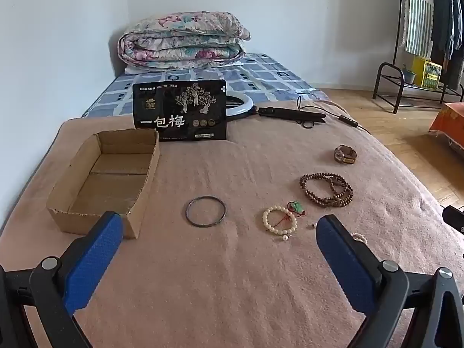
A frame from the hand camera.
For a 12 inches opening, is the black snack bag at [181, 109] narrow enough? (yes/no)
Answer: Yes
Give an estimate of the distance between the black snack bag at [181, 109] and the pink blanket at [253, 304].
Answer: 18.0 inches
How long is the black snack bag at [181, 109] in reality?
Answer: 9.2 inches
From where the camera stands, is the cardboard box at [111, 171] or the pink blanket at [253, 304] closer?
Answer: The pink blanket
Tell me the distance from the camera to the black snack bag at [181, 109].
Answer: 22.5 inches
